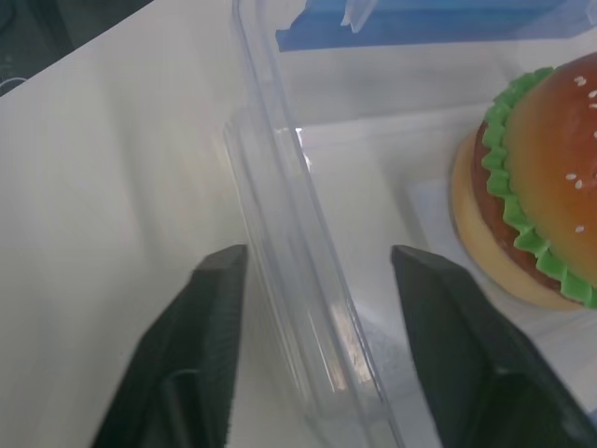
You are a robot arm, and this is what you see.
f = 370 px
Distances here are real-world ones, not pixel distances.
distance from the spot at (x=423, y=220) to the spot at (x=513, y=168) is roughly 0.042 metres
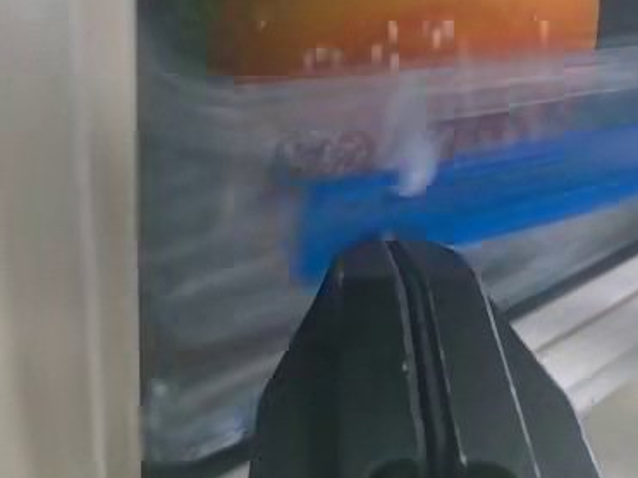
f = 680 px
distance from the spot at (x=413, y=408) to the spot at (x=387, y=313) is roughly 0.012 metres
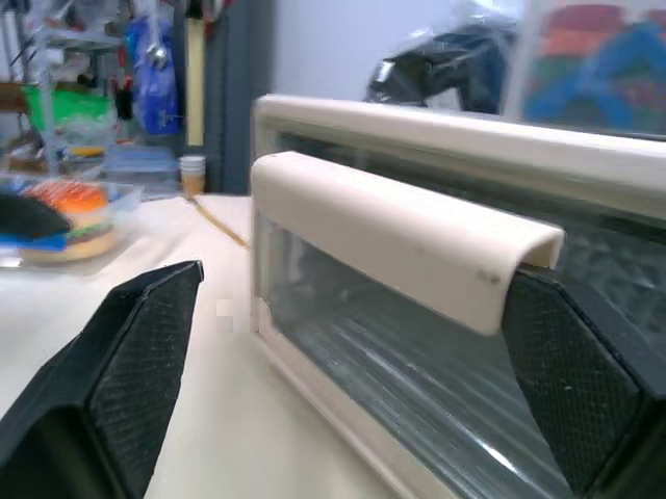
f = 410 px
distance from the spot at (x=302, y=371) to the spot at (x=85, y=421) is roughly 0.216 metres
